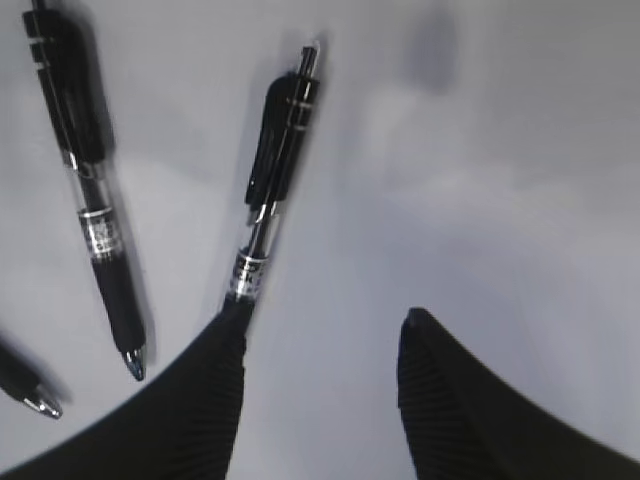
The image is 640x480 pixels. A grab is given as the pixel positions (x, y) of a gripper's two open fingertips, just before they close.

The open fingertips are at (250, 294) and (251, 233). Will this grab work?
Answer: No

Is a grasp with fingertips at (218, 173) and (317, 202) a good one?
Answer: Yes

